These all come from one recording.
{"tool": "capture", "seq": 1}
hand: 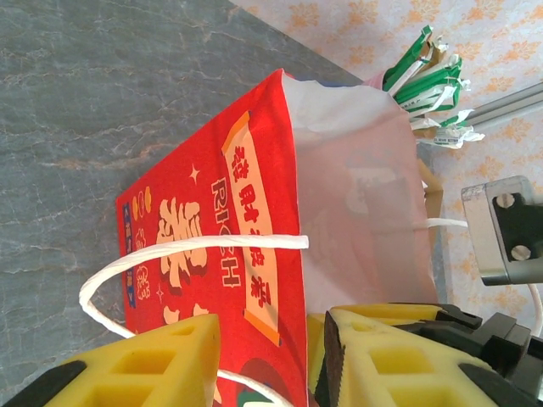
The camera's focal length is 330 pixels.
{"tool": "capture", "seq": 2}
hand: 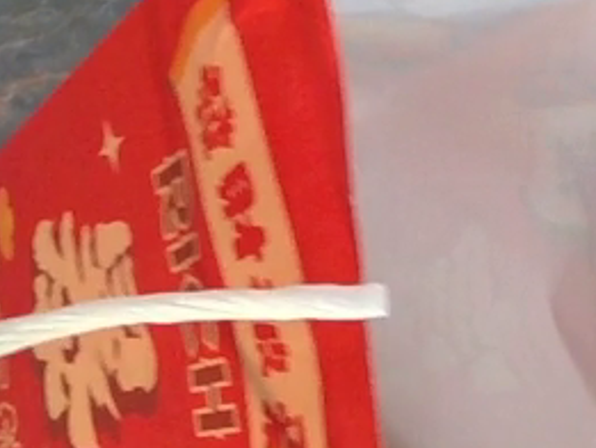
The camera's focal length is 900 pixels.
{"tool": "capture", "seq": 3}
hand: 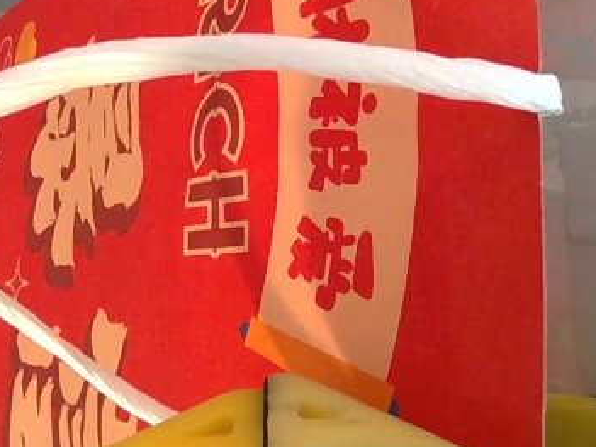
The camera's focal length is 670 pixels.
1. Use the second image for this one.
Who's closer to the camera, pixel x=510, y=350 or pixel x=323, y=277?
pixel x=323, y=277
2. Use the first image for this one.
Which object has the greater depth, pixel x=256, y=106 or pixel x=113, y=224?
pixel x=113, y=224
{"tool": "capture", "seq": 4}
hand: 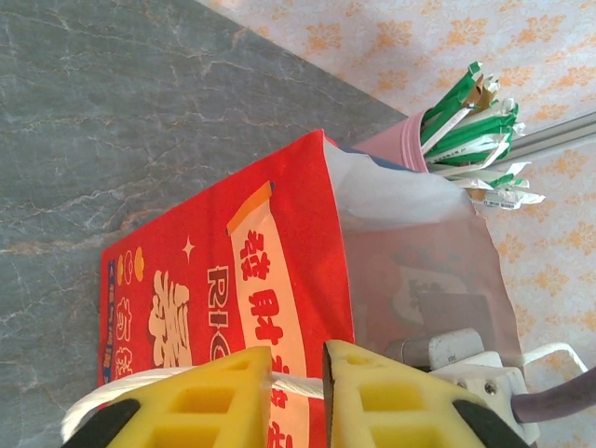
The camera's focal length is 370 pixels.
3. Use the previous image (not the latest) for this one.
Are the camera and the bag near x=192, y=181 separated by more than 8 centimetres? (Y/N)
Y
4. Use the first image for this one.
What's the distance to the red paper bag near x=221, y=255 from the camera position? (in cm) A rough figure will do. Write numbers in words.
eighteen centimetres
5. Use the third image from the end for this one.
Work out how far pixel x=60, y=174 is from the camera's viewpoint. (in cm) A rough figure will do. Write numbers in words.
twenty-four centimetres
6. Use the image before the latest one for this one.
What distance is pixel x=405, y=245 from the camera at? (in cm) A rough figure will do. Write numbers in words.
ten centimetres
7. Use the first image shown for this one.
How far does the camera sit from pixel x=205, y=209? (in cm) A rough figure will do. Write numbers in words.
nineteen centimetres
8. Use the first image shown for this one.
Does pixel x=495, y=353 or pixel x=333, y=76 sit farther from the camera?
pixel x=333, y=76
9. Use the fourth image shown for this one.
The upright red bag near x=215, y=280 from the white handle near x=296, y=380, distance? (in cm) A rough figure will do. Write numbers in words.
six centimetres
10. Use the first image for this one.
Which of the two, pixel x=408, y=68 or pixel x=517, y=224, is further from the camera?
pixel x=408, y=68
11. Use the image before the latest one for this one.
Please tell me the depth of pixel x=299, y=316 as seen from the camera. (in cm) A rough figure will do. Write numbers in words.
eleven centimetres
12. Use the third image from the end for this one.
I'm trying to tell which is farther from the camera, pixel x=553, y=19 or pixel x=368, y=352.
pixel x=553, y=19
